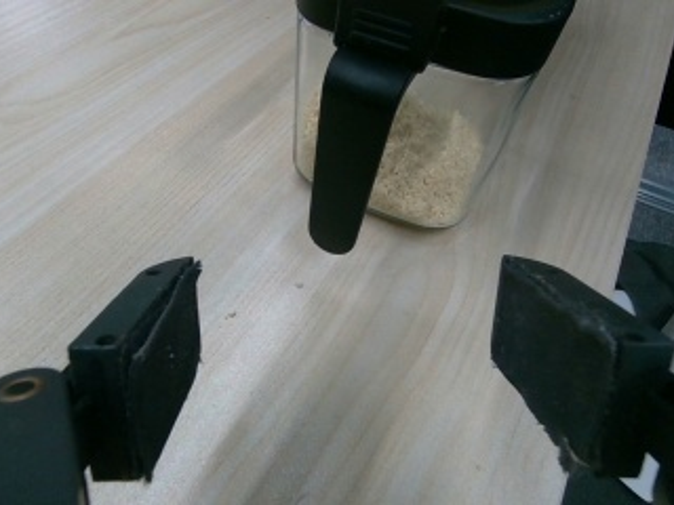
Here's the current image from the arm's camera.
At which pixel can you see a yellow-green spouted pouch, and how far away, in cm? not found
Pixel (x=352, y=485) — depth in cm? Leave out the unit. 12.2
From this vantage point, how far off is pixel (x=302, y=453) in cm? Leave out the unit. 12.5
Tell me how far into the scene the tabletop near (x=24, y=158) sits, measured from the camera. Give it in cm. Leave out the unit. 17.9
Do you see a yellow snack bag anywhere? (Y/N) N
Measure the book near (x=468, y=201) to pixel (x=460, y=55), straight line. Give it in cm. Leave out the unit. not in view
